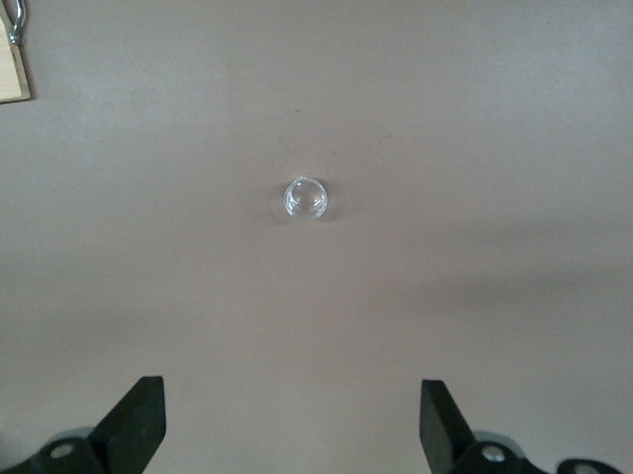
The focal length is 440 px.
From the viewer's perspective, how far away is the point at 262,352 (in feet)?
1.96

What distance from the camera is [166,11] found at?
0.50 meters

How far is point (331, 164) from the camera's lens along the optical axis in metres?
0.54

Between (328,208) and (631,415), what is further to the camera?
(631,415)

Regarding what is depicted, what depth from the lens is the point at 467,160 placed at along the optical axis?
1.759ft

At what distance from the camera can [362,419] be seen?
2.034ft

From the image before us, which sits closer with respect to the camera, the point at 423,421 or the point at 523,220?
the point at 423,421

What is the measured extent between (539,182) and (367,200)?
0.713 ft

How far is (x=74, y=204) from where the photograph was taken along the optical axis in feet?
1.82

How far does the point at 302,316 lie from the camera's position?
585 millimetres

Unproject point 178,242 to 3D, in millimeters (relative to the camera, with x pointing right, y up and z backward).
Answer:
(-177, -6, -564)

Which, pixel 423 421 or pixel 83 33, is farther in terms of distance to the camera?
pixel 83 33

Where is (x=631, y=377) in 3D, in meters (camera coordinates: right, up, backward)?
(0.440, -0.197, -0.600)

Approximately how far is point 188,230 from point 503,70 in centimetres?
43.4

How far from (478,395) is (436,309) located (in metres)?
0.14

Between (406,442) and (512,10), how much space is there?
584mm

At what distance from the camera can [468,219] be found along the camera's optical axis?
55.3 cm
